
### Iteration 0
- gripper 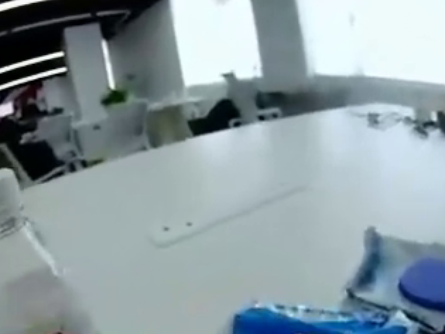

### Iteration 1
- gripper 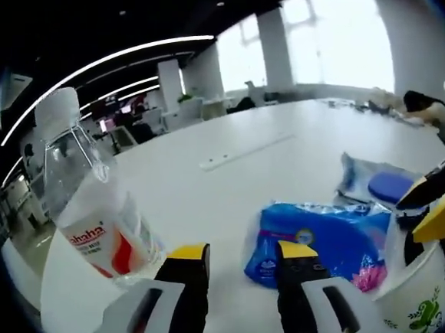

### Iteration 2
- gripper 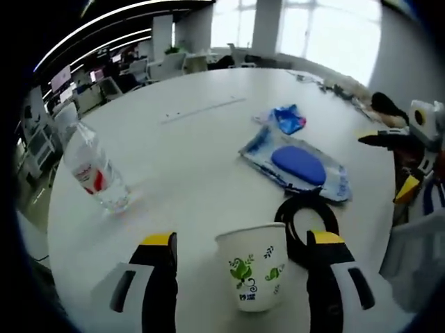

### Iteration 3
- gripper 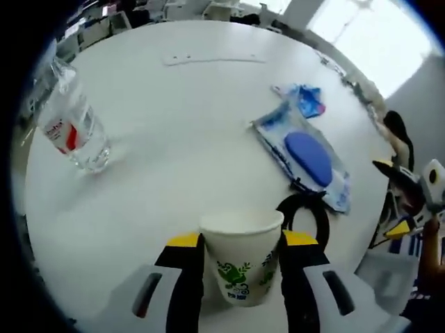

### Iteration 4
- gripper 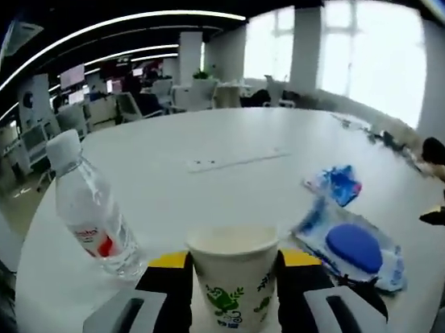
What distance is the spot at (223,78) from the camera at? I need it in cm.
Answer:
477.0cm.
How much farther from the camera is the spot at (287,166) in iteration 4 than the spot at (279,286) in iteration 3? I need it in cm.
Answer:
25.5cm.
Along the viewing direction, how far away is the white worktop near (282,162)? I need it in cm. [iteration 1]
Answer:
29.2cm.
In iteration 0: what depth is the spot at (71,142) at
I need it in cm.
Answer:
258.2cm.
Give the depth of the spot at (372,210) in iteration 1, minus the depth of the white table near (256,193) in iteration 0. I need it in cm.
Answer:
-39.9cm.
